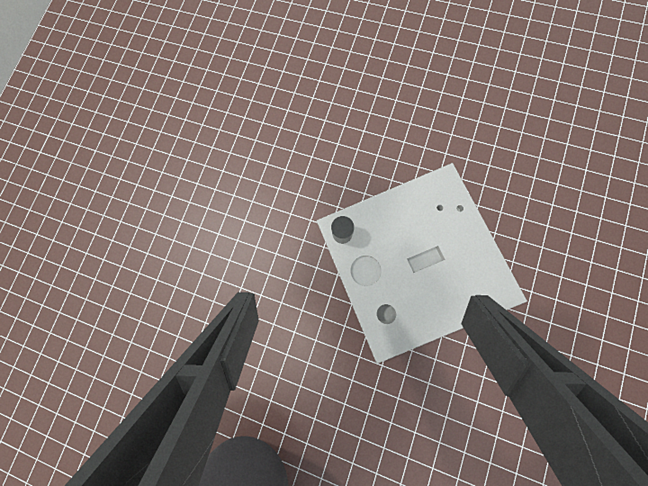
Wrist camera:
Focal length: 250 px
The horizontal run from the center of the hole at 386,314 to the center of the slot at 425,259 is 52 millimetres.
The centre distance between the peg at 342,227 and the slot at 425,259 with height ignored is 68 millimetres.
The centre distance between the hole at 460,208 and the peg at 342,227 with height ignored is 95 millimetres.
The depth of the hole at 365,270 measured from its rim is 4 millimetres.
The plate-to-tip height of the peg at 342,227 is 26 millimetres.
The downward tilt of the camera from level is 81°.
